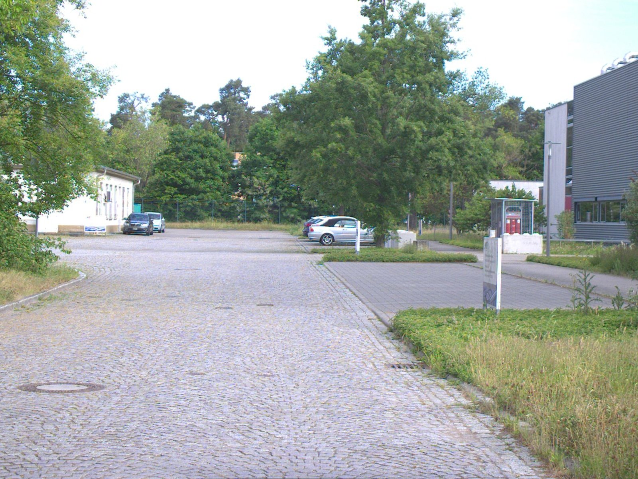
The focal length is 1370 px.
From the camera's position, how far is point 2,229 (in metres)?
27.5

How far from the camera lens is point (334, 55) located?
186 ft

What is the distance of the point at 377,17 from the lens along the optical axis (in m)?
58.6

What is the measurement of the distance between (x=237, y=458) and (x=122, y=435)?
1.38 metres

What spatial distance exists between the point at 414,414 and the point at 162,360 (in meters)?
4.57

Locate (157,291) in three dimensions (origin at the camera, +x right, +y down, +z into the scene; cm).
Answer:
(-332, 105, 2804)

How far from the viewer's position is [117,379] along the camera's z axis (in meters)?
13.2

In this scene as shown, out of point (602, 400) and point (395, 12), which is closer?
point (602, 400)

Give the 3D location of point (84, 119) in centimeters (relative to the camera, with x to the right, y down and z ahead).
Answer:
(-483, -245, 2802)

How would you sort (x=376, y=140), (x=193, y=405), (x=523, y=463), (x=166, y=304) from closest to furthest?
(x=523, y=463) < (x=193, y=405) < (x=166, y=304) < (x=376, y=140)

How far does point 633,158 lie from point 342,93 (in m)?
16.5

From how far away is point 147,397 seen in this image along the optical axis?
39.3 ft

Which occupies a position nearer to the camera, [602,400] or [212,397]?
[602,400]

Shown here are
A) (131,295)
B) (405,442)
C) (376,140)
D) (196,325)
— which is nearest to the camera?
(405,442)

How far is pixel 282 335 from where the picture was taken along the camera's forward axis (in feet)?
61.3

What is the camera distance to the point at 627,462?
8.04 metres

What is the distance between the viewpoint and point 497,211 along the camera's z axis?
7035cm

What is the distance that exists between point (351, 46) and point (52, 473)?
49.2m

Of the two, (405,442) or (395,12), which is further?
(395,12)

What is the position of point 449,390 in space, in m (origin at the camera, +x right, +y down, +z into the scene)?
(1.24, 1.43, 13.00)

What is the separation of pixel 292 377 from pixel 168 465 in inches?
216

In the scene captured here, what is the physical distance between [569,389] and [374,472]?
308cm

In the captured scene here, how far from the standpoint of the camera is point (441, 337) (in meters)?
16.9
